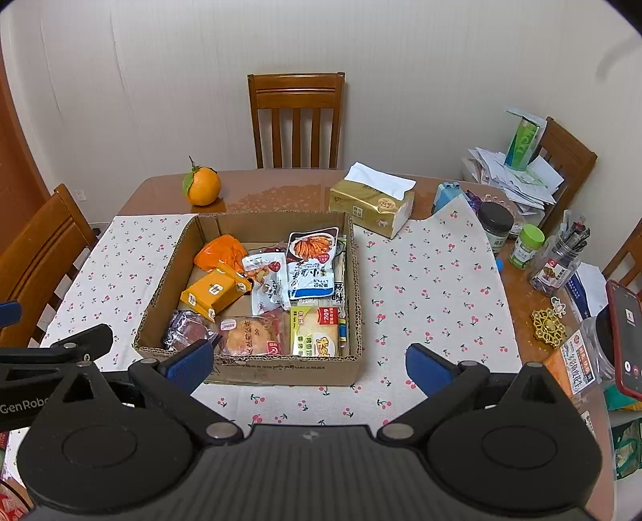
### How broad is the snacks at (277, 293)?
Roughly 4.8 cm

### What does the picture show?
A robot gripper faces a dining table with a cardboard box of packaged foods on a floral cloth, along with a tissue box, an orange fruit, jars and papers, with wooden chairs around it.

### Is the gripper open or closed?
The gripper is open.

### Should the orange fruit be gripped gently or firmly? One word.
Gently

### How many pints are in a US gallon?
There are 8 pints in a US gallon.

